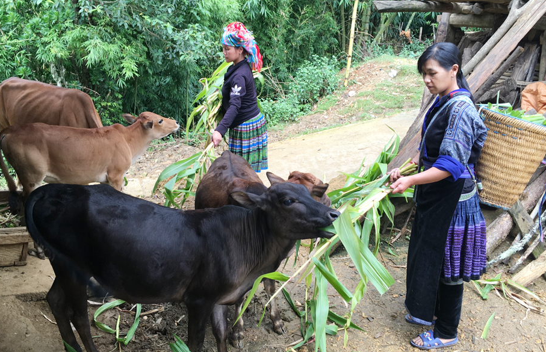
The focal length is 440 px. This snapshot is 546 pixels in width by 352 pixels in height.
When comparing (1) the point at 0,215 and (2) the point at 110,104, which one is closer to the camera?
(1) the point at 0,215

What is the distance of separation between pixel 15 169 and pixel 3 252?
3.52ft

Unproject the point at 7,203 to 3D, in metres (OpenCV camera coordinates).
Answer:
(-3.06, 0.32, 5.12)

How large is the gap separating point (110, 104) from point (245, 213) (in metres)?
7.26

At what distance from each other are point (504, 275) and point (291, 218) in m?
2.79

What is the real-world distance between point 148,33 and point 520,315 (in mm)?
8002

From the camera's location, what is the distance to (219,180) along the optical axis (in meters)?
3.98

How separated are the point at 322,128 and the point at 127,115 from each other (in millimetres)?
5021

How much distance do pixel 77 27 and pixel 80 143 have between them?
4334 mm

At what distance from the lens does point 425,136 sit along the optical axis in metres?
3.13

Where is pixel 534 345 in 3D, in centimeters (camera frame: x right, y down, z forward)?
(216, 140, 360)

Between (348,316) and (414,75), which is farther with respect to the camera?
(414,75)

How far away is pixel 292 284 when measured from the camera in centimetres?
442

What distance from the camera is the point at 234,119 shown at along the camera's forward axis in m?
4.78

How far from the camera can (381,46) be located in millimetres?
15572

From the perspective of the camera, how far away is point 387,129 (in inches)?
344

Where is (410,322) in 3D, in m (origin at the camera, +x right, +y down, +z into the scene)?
(1.22, 1.30, 3.88)

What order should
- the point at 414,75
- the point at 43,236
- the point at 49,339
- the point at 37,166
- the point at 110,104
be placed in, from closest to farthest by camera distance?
1. the point at 43,236
2. the point at 49,339
3. the point at 37,166
4. the point at 110,104
5. the point at 414,75

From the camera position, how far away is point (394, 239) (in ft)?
16.8

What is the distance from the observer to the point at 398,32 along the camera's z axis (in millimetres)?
16470

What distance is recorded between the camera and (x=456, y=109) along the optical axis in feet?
9.35

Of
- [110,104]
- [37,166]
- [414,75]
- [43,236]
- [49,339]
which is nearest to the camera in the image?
[43,236]

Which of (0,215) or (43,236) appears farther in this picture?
(0,215)
